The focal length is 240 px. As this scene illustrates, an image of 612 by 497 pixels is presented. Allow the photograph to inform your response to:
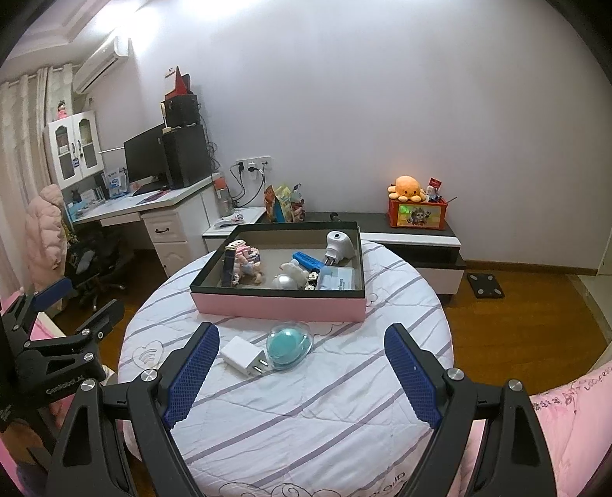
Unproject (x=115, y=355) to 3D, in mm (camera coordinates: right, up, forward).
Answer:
(-1221, -661, 1058)

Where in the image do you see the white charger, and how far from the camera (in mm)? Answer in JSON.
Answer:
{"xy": [243, 356], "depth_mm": 281}

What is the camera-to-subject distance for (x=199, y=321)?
1.201ft

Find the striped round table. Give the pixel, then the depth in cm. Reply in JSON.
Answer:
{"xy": [305, 417], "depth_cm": 21.8}

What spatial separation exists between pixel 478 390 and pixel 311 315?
298 millimetres

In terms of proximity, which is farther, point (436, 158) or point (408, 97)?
point (436, 158)

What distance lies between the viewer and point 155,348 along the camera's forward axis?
0.309 m

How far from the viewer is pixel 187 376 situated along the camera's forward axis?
2.94 inches

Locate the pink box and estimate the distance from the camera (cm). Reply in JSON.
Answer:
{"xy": [278, 306], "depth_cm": 34.7}

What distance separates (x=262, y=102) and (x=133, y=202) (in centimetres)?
105.1

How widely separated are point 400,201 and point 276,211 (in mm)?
697

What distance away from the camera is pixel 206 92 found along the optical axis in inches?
50.17

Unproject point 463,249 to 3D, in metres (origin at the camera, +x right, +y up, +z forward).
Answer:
(1.136, 0.008, 1.470)

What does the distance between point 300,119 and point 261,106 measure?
26.7 centimetres

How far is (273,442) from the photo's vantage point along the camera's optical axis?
191 mm

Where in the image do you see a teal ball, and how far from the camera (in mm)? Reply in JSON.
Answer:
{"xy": [289, 345], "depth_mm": 288}

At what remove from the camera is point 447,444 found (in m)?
0.040

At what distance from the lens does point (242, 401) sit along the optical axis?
24.0 cm

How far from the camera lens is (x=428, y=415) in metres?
0.061

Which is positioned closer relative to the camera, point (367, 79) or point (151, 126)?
point (367, 79)

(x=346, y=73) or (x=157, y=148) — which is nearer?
(x=346, y=73)
